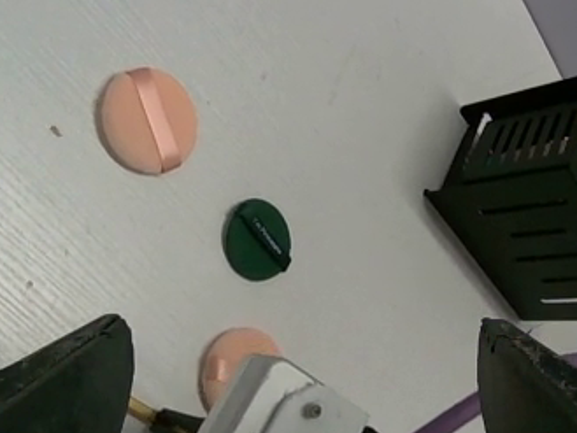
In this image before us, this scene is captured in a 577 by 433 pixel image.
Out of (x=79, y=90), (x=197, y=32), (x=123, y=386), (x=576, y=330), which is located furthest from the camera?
(x=576, y=330)

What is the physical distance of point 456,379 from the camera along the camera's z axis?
0.57 meters

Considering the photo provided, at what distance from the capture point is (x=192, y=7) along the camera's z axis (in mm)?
435

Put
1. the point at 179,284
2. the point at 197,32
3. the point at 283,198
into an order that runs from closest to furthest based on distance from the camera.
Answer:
the point at 179,284
the point at 197,32
the point at 283,198

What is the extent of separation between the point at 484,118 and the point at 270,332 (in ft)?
1.00

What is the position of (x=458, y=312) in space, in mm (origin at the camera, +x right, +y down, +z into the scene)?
(148, 84, 588)

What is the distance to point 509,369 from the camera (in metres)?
0.12

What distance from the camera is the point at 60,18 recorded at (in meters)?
0.38

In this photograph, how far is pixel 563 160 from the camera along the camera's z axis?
49.7cm

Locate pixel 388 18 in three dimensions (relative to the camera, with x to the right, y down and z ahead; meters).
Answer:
(0.082, -0.161, 0.567)

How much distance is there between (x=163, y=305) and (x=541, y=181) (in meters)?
0.29

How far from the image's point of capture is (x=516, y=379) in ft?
0.37

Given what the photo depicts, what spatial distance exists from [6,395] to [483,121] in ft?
1.89

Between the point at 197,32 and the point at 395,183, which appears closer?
the point at 197,32

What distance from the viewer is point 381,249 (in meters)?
0.53

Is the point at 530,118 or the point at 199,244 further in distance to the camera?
the point at 530,118

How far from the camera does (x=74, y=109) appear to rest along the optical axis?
14.74 inches

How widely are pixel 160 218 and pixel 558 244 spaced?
32.5 cm

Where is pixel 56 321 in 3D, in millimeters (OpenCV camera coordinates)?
(-117, 54, 353)

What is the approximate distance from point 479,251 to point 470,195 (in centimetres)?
7.5

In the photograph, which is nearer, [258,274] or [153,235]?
[153,235]

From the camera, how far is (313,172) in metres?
0.49

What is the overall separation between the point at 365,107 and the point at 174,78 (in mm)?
177
